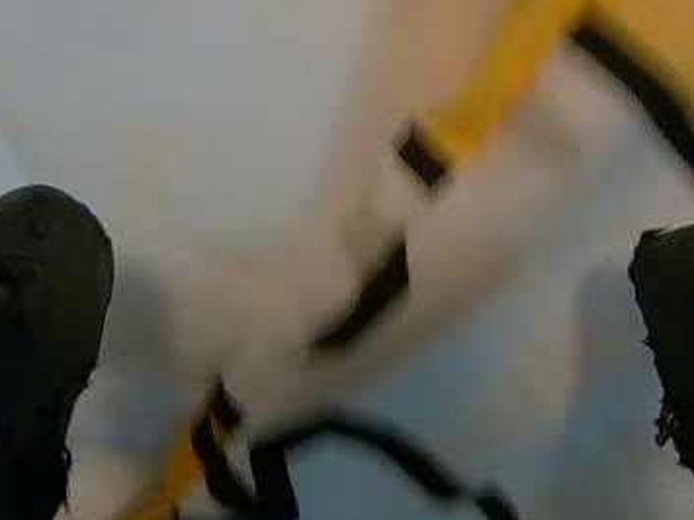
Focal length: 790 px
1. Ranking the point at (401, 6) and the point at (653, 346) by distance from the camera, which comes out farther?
The point at (401, 6)
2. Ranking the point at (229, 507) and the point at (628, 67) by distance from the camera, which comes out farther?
The point at (229, 507)
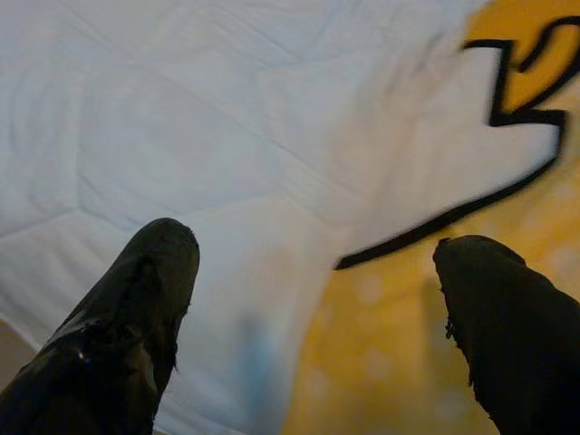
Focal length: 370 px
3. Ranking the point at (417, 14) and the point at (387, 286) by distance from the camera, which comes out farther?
The point at (417, 14)
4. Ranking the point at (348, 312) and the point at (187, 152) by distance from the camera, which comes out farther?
The point at (187, 152)
